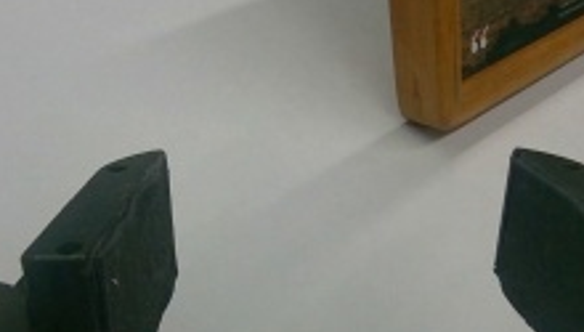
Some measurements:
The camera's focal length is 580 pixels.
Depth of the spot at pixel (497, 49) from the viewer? 9 in
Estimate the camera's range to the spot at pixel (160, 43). 9 in
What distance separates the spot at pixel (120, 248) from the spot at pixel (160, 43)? 7 in
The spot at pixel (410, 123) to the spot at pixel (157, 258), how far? 6 in
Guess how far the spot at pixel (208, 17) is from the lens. 10 in
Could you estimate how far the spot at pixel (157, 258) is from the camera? 4 in
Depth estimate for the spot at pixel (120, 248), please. 3 in
